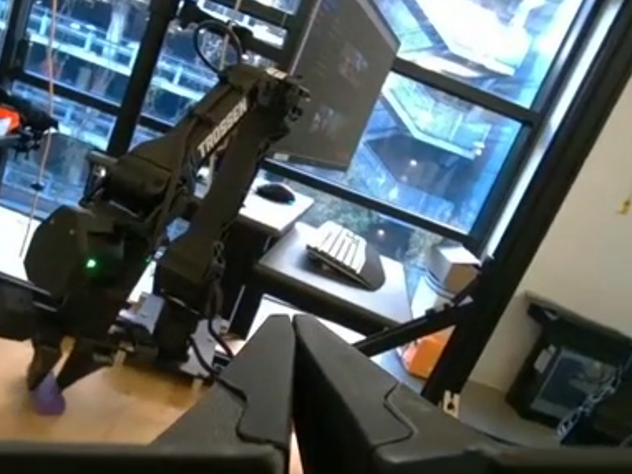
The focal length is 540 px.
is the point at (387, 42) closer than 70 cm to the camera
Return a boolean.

false

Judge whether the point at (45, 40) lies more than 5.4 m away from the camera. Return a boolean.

false

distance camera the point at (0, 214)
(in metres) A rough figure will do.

The depth is 3.00 m.

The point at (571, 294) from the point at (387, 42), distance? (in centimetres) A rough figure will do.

The distance is about 238 cm.

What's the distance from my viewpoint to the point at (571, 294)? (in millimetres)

The camera is 3221 mm from the point at (571, 294).

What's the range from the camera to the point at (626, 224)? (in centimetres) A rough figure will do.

Somewhere near 313 cm.

